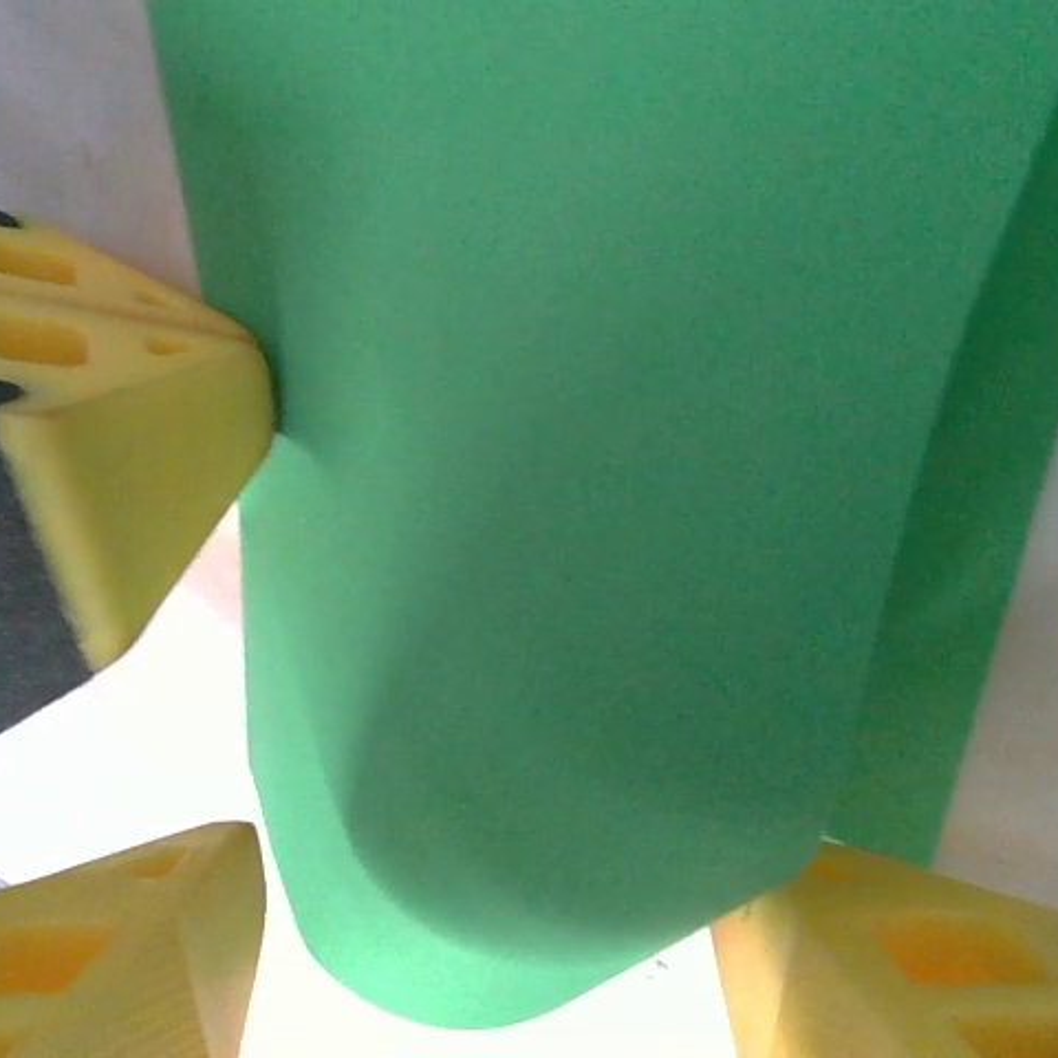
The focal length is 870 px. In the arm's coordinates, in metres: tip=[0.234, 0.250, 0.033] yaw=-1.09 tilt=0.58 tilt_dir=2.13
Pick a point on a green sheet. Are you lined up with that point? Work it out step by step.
Green sheet: pixel (607, 281)
Spot straight below the gripper: (563, 774)
Error right in the image ≈ 0.000 m
Error up in the image ≈ 0.058 m
Image right, in the arm's axes = (cos(yaw), sin(yaw)) = (cos(-1.09), sin(-1.09)) = (0.462, -0.887)
Image up, in the arm's axes = (-sin(yaw), cos(yaw)) = (0.887, 0.462)
Move = error right × image right + error up × image up = 0.000 × (0.462, -0.887) + 0.058 × (0.887, 0.462) = (0.051, 0.027) m
Goal = tip + move = (0.234, 0.250) + (0.051, 0.027) = (0.285, 0.277) m
Distance to move = √(0.051² + 0.027²) = 0.058 m
Lined up (within 0.02 m)? 0.058 ≥ 0.02, so no
